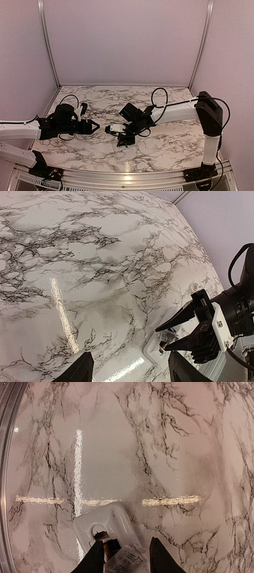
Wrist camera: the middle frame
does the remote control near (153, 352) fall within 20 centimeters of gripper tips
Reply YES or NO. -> YES
